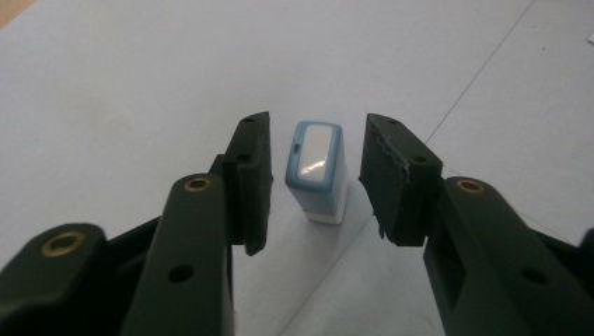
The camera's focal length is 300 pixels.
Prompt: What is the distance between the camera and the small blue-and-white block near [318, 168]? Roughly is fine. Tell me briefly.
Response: The camera is 0.09 meters from the small blue-and-white block near [318, 168].

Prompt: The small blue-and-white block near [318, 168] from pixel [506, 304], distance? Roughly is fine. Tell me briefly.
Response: I get 0.05 meters.

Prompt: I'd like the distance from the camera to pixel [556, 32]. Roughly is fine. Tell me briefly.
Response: The depth is 0.15 meters.

